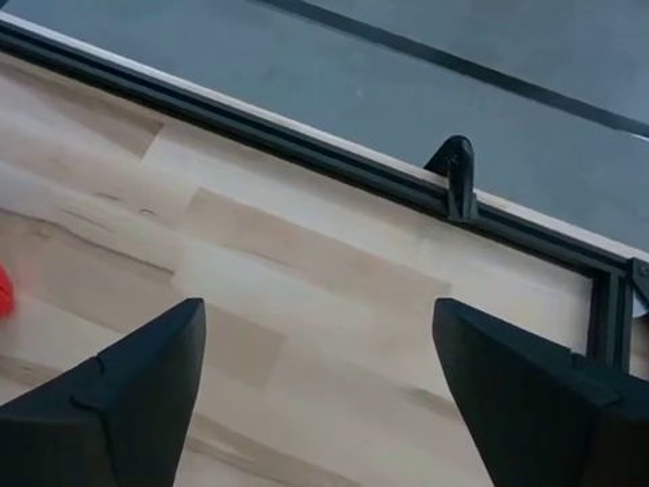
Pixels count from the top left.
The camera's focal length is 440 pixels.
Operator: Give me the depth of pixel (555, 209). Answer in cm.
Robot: 147.6 centimeters
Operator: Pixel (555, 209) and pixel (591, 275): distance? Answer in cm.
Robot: 121.2 centimeters
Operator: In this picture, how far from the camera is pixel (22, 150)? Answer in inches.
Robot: 13.5 inches
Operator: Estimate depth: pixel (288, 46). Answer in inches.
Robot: 62.0 inches
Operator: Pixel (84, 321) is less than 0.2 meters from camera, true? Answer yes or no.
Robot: no
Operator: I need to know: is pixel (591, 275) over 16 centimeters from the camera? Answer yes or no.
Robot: yes
